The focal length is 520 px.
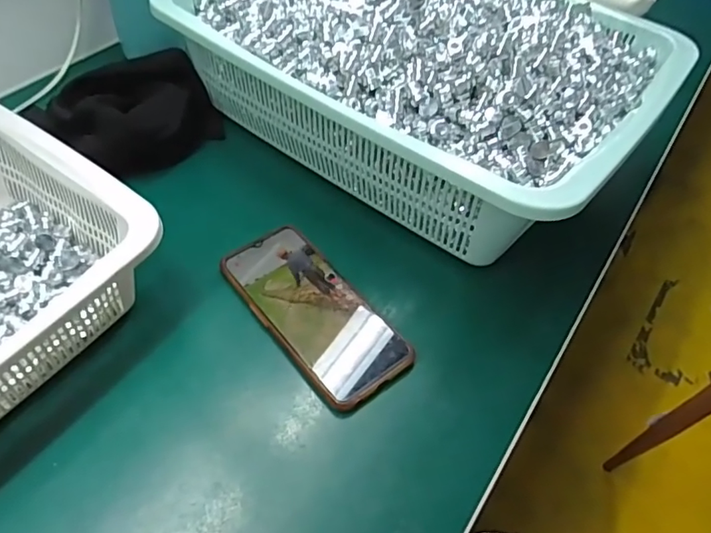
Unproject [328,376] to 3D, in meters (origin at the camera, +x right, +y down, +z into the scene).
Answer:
(-0.020, 0.078, 0.372)

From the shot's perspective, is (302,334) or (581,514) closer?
(302,334)

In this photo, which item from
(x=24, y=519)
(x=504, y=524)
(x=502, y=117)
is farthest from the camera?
(x=504, y=524)

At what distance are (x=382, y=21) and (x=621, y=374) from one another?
1237 mm

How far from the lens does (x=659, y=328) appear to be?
1674mm

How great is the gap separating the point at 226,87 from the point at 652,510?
124.7 centimetres

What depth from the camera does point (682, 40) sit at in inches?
20.13

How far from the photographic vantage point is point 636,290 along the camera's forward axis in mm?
1773

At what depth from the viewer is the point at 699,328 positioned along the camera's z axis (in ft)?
5.281

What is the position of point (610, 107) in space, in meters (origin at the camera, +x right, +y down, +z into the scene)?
(0.206, -0.129, 0.442)

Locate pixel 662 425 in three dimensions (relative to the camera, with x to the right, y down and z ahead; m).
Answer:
(0.606, 0.317, 1.075)

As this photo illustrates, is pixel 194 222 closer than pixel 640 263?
Yes

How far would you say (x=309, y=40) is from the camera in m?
0.436

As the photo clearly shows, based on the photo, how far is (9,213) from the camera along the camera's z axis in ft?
1.413

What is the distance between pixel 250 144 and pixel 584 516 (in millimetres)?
1168

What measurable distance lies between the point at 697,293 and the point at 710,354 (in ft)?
0.615

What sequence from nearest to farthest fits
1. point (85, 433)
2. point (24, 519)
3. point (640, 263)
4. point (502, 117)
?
point (24, 519) < point (85, 433) < point (502, 117) < point (640, 263)

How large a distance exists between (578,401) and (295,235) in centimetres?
113.2

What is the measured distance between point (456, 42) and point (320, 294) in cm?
22.5

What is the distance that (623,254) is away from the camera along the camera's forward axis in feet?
6.142

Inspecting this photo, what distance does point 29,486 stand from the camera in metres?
0.311

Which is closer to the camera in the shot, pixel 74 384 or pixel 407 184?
pixel 74 384

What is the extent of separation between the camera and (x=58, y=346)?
0.339m
